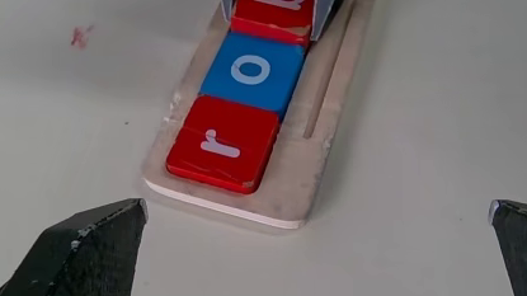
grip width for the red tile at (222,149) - 0.031m
